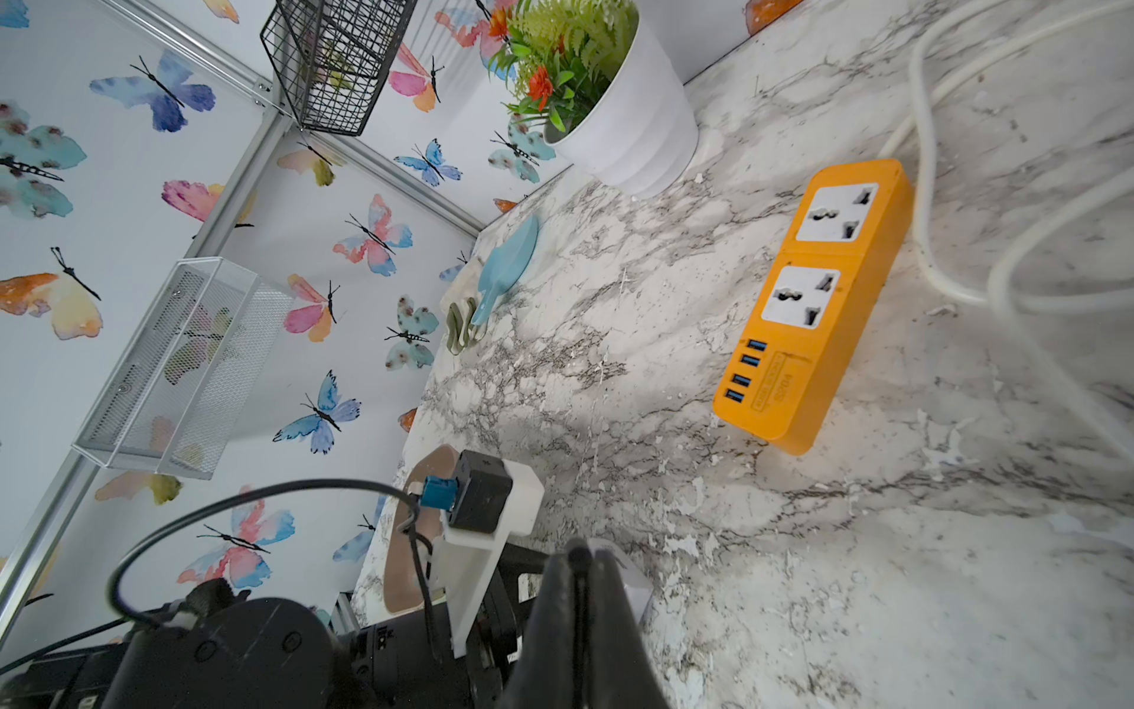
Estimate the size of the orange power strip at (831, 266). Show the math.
Real span ≈ 15.6 cm
Endpoints: (757, 435), (879, 160)
Apparent span = √((879 − 757)² + (435 − 160)²) = 301 px
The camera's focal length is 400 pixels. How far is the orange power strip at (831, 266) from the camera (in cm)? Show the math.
Distance from the camera = focal length × real span / apparent span = 400 × 15.6 / 301 = 20.7 cm
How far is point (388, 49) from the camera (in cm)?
43.3
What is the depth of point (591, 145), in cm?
35.0
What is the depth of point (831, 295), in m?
0.211
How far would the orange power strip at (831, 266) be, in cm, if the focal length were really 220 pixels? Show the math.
Distance from the camera = focal length × real span / apparent span = 220 × 15.6 / 301 = 11.4 cm
